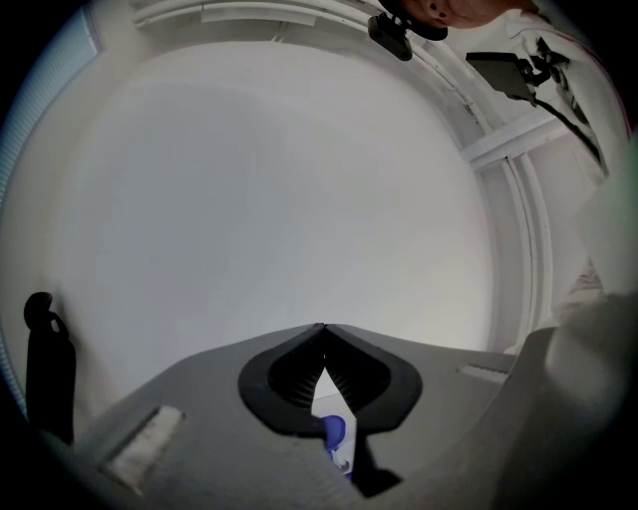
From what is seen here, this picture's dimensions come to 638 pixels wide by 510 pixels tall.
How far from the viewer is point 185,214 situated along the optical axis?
0.287 meters

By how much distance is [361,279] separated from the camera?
41.3cm

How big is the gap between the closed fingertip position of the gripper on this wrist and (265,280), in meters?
0.261

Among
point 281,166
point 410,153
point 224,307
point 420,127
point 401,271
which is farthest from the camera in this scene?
point 420,127

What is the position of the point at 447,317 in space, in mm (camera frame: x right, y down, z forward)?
(584, 300, 544)

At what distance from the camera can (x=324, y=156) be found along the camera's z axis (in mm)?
420

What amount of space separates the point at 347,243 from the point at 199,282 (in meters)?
0.380

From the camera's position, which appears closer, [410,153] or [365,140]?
[365,140]

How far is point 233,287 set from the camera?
1.014 ft

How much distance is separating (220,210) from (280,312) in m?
0.283

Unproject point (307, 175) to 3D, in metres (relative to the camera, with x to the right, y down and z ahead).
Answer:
(-0.036, -0.216, 0.396)

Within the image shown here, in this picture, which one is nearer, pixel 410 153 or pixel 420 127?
pixel 410 153

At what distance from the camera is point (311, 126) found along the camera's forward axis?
16.56 inches

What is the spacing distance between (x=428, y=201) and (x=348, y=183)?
0.406 m

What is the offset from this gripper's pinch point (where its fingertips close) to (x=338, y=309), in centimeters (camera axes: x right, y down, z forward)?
(3.9, 9.7, 27.2)

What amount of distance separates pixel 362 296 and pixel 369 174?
1.299 feet

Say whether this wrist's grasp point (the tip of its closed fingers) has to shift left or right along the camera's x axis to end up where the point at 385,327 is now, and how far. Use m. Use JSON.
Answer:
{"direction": "right", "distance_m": 0.196}

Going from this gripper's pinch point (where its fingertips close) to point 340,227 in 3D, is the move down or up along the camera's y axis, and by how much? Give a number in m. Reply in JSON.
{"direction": "up", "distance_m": 0.122}

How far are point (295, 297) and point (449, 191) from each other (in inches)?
36.93

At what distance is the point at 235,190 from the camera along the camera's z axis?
33.2 centimetres

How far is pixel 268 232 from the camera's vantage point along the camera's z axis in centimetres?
34.8

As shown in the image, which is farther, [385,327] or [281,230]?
[385,327]

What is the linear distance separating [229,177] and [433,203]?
78.1 cm

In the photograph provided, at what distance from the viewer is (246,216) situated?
0.335 meters

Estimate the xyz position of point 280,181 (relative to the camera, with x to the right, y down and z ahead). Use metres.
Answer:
(-0.105, -0.187, 0.370)

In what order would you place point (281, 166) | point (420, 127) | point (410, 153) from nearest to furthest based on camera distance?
point (281, 166)
point (410, 153)
point (420, 127)

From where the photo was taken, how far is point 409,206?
51.2 centimetres
